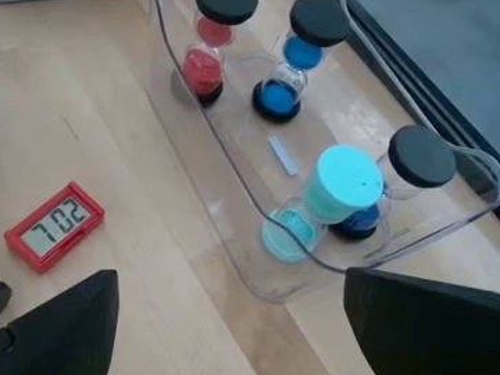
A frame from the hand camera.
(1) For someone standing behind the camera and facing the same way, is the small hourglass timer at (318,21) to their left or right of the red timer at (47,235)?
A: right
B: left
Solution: A
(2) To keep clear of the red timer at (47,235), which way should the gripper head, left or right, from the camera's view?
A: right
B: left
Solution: A
